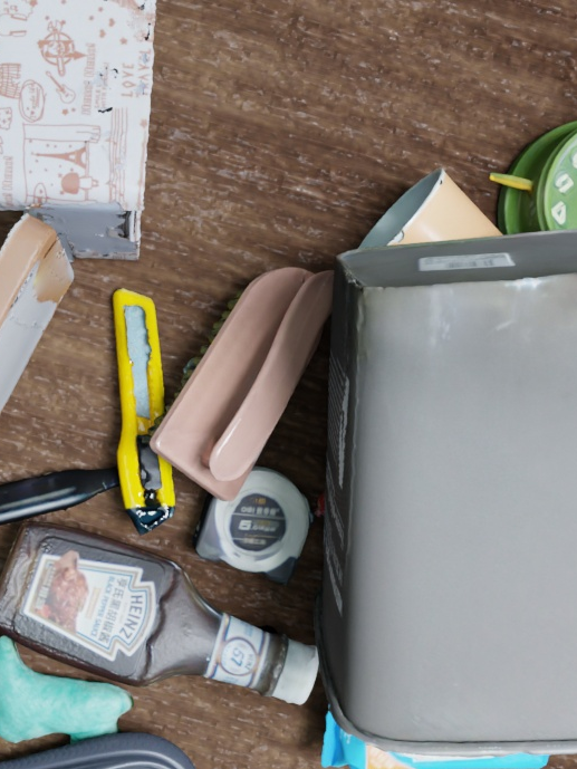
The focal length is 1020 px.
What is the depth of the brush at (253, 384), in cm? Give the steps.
Edge pixels: (328, 270), (198, 486)
Actual size across the view ≈ 14.8 cm
Apparent size = √((328 - 198)² + (486 - 270)²) = 252 px
Distance = focal length × actual size / apparent size = 1020 × 14.8 / 252 = 59.9 cm
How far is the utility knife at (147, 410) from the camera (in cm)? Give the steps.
Edge pixels: (124, 289), (150, 530)
Actual size across the view ≈ 14.9 cm
Apparent size = √((150 - 124)² + (530 - 289)²) = 242 px
Distance = focal length × actual size / apparent size = 1020 × 14.9 / 242 = 62.8 cm
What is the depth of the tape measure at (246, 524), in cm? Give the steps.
Edge pixels: (207, 503), (307, 536)
Actual size across the view ≈ 6.5 cm
Apparent size = √((307 - 207)² + (536 - 503)²) = 105 px
Distance = focal length × actual size / apparent size = 1020 × 6.5 / 105 = 63.1 cm
